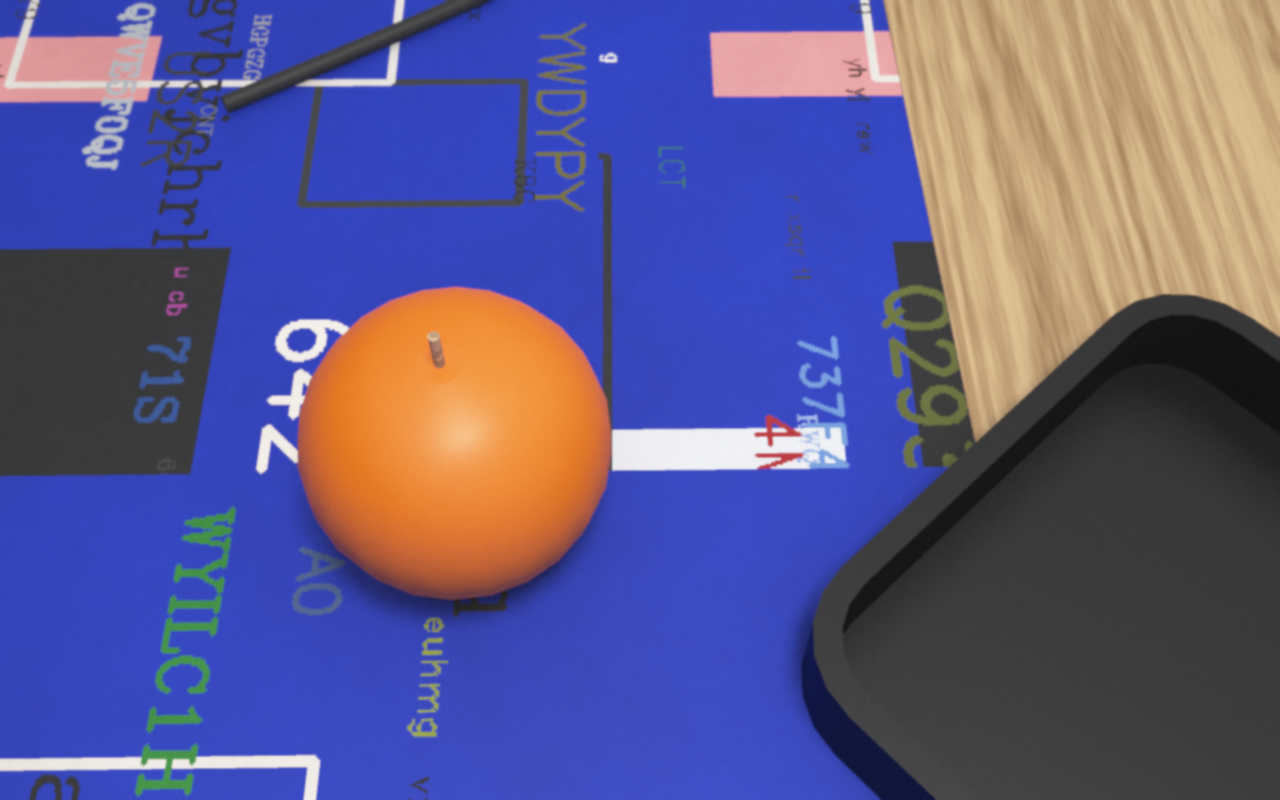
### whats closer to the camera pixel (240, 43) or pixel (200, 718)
pixel (200, 718)

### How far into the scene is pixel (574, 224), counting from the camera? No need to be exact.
approximately 40 cm

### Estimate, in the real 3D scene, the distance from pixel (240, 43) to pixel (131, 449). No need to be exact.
approximately 15 cm

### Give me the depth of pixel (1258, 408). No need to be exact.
approximately 36 cm

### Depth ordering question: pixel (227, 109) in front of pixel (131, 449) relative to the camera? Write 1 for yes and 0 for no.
0

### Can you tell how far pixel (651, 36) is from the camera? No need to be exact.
approximately 44 cm

